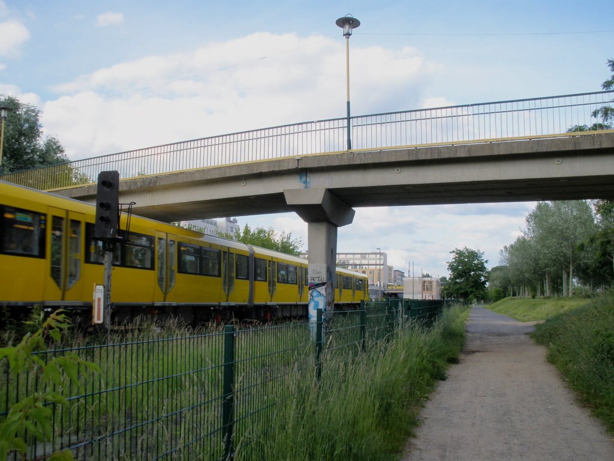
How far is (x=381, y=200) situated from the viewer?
2111 cm

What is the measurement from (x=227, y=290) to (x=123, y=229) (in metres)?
6.47

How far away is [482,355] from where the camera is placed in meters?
15.4

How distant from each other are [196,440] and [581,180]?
630 inches

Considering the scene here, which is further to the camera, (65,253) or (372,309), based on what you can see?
(65,253)

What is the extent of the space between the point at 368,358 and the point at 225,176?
13265 millimetres

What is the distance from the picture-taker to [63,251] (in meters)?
12.9

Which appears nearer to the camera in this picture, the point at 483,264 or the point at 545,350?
the point at 545,350

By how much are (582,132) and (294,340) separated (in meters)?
13.6

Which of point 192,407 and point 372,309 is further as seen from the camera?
point 372,309

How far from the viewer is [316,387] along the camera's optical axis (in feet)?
18.7

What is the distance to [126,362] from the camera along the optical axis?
10.8 feet

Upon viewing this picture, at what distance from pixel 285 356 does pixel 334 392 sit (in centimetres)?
80

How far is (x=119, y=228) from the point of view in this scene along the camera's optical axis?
13742mm

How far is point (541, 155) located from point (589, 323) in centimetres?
687

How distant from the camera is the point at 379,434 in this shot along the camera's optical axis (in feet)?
19.6

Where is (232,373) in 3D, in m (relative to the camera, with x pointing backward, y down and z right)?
(-4.19, 1.05, -0.55)

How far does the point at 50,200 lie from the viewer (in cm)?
1269

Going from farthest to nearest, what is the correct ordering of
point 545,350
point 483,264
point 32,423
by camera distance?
point 483,264 > point 545,350 > point 32,423

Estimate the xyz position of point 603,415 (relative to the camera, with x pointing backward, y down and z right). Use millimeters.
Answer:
(-7438, 2423, 3884)

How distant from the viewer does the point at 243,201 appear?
21359mm

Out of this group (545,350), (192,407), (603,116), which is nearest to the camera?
(192,407)

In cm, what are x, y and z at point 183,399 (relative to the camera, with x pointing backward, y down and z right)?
(-376, 112, -82)
